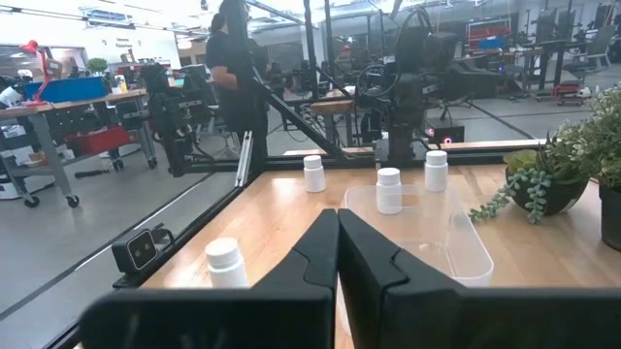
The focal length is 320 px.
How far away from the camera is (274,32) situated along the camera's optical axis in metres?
3.21

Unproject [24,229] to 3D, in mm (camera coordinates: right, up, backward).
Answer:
(-2253, -433, -2427)

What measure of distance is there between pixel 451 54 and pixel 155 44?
4320 mm

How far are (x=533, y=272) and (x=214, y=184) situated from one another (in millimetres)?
750

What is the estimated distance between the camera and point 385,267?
0.211 ft

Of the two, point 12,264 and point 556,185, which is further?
point 12,264

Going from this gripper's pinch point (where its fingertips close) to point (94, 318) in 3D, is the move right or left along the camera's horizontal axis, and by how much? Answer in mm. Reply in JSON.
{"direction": "left", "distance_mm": 35}

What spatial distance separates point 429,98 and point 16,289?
7.387 feet

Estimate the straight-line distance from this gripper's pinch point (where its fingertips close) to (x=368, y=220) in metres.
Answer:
0.34

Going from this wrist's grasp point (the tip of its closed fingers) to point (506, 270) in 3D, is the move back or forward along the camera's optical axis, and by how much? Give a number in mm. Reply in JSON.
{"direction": "forward", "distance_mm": 245}

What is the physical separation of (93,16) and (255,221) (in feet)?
13.98

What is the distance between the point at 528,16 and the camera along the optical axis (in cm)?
352.5

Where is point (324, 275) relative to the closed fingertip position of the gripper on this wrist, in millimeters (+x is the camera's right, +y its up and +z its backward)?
(-8, -1, 49)

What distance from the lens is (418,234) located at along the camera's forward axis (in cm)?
43.6

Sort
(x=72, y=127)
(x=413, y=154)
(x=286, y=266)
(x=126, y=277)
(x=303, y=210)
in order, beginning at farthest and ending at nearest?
(x=72, y=127)
(x=413, y=154)
(x=303, y=210)
(x=126, y=277)
(x=286, y=266)

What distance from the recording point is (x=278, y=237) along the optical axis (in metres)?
0.49

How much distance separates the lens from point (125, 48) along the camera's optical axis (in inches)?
150.24

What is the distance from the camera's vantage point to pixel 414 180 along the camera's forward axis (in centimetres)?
64.6

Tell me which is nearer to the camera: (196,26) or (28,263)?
(28,263)

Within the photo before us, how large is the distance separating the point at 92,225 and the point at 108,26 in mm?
2589

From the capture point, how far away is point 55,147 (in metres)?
2.87

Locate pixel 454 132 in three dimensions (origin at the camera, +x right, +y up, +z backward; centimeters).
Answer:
(140.0, 40.8, -298.1)

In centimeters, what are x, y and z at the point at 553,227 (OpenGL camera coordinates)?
(34.0, -7.3, -42.7)

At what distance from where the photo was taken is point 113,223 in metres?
2.35

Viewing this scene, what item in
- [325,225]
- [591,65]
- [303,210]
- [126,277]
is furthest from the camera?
[591,65]

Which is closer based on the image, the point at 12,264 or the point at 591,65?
the point at 12,264

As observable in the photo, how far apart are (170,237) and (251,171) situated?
33.2 centimetres
